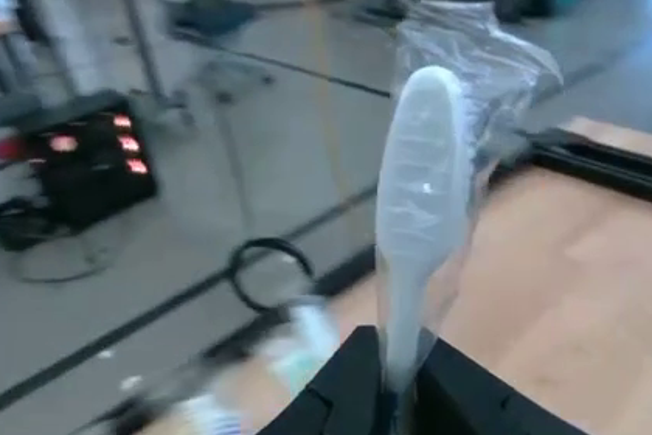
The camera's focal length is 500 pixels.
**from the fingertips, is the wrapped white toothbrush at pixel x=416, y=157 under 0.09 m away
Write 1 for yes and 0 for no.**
1

